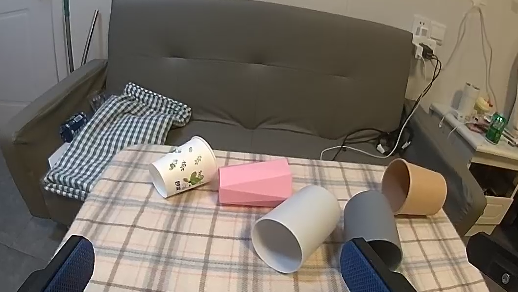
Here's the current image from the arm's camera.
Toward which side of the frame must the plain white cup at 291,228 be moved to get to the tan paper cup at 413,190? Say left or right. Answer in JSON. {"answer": "right"}
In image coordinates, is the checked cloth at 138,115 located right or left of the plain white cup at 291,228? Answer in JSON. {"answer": "left"}
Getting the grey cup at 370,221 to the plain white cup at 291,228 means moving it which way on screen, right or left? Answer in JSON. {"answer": "left"}
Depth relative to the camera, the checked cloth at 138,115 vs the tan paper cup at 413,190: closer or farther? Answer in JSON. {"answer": "farther"}
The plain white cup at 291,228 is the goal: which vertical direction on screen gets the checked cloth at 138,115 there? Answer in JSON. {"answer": "down"}
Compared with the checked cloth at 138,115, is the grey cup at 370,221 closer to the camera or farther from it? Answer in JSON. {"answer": "closer"}
